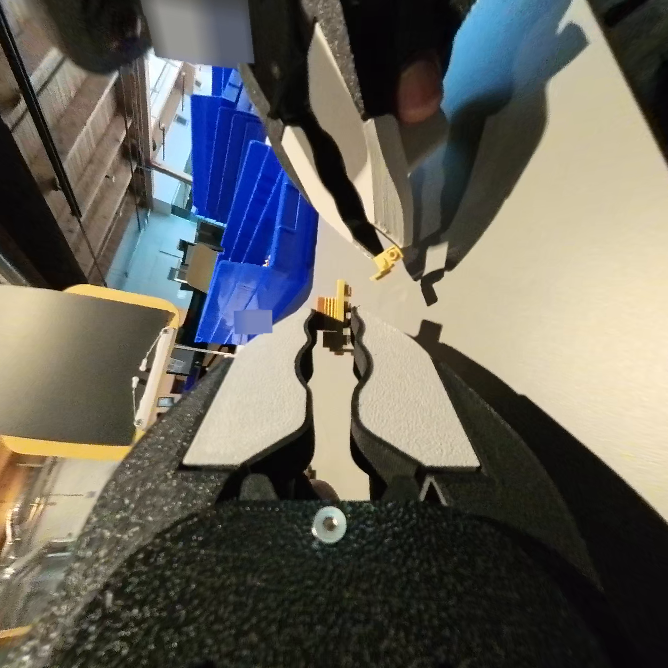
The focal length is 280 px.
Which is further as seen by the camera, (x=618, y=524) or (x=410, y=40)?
(x=410, y=40)

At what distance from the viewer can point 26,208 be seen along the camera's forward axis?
2664mm

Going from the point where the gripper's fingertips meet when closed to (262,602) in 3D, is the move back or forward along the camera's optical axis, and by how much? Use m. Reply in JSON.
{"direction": "back", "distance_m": 0.102}

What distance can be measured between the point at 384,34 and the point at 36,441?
0.774 meters

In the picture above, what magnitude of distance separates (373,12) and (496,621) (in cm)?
17.0

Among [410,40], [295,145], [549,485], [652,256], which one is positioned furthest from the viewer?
[295,145]

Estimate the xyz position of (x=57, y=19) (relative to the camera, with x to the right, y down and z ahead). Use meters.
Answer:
(-0.094, -0.107, 0.096)

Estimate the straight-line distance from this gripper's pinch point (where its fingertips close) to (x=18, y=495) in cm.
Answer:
780.4

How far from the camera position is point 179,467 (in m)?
0.062

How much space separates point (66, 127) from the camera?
422.4 centimetres

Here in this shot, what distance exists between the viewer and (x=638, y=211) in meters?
0.087

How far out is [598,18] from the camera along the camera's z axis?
4.43 inches

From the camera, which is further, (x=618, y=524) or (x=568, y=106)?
(x=568, y=106)

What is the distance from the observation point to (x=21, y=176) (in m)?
2.318

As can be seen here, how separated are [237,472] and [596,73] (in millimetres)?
185

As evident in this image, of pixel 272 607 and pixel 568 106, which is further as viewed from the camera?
pixel 568 106

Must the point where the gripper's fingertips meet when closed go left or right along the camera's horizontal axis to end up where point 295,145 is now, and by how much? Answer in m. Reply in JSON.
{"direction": "left", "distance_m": 0.021}

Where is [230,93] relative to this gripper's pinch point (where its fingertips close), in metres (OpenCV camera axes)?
(-0.197, -0.447, 0.391)

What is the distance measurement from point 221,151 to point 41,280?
472.1 cm

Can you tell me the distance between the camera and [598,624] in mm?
42

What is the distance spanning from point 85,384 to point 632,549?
755mm

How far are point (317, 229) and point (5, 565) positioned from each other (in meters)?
8.039

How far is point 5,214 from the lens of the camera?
269.6cm

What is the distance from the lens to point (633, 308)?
83 millimetres

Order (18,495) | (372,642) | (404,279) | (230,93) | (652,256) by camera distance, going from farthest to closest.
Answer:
1. (18,495)
2. (230,93)
3. (404,279)
4. (652,256)
5. (372,642)

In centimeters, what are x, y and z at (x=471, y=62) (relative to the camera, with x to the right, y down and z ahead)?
(8.5, -16.9, 17.4)

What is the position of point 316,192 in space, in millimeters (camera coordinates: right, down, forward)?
(-10, -82, 162)
